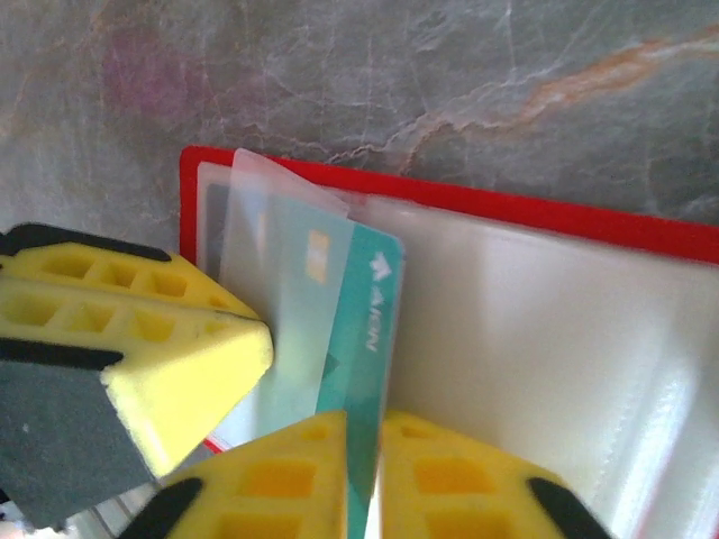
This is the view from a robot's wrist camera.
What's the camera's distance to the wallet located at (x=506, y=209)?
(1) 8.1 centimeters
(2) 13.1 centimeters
(1) 8.1 centimeters
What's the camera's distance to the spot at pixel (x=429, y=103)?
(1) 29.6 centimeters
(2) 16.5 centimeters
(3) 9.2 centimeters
(3) 9.2 centimeters
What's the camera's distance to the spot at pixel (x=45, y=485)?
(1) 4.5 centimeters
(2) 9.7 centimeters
(2) 9.7 centimeters
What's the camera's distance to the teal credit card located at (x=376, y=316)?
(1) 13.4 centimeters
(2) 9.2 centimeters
(2) 9.2 centimeters
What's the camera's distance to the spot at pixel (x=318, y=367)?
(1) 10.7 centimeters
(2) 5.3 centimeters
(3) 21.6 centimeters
(1) 10.7 centimeters
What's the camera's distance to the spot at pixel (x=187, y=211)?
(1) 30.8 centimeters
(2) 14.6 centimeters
(2) 14.6 centimeters
